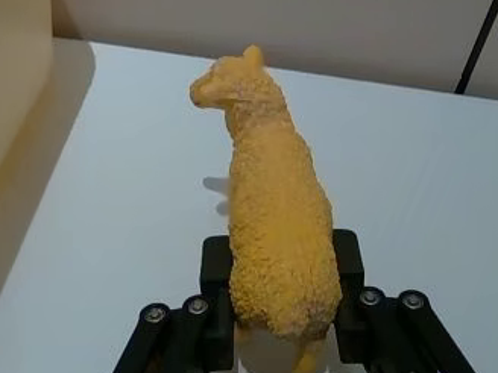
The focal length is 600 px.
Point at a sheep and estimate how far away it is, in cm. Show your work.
Pixel: (275, 203)
Edges: (228, 220), (328, 201)
Size in pixels = √((328 - 228)² + (220 - 201)²) = 102 px
True size ≈ 2.8 cm
Distance from the camera = focal length · true size / size in pixels = 600 · 2.8 / 102 = 16.5 cm
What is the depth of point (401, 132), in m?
0.265
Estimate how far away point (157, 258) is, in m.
0.201
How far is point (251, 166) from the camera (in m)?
0.170
